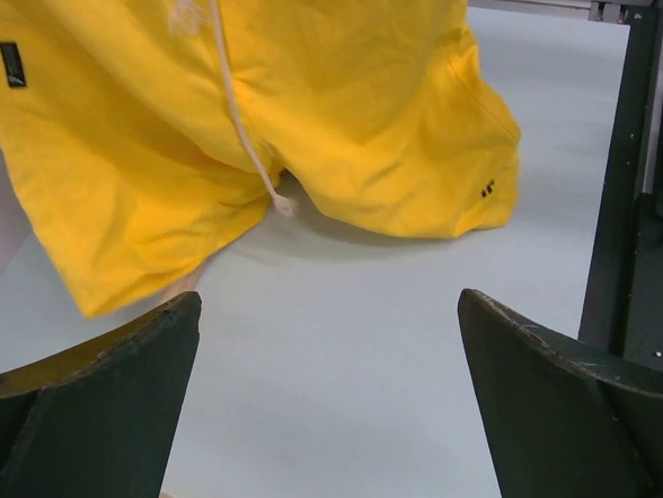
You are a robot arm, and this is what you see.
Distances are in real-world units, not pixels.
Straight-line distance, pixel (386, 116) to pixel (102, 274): 32.0 centimeters.
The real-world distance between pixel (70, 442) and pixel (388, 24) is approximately 39.6 centimeters.
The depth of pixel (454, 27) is 41.6 centimeters.
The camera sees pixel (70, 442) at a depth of 7.7 centimeters.
